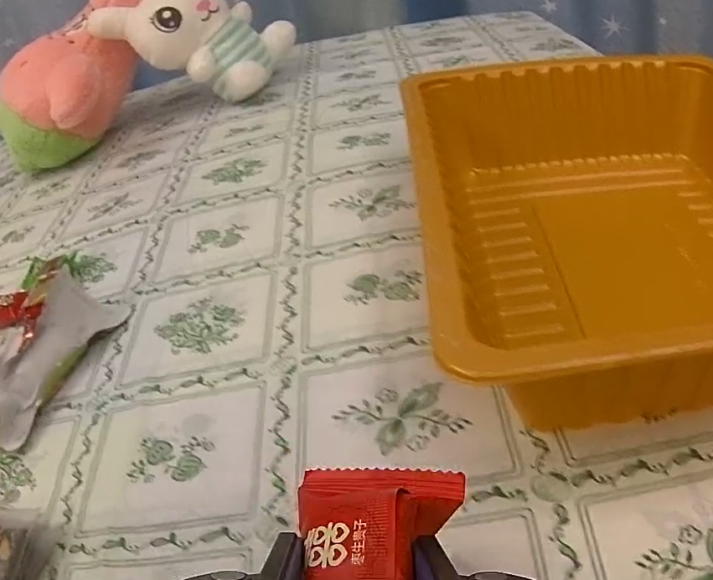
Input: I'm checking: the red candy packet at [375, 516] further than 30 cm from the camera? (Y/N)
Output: N
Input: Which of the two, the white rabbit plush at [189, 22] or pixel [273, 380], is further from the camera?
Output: the white rabbit plush at [189, 22]
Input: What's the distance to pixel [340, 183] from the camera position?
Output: 40.9 cm
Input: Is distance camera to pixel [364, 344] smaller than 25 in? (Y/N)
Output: Y
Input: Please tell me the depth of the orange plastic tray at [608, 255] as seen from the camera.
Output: 30.3 cm
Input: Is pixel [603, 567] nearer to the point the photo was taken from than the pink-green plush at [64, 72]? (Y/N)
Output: Y
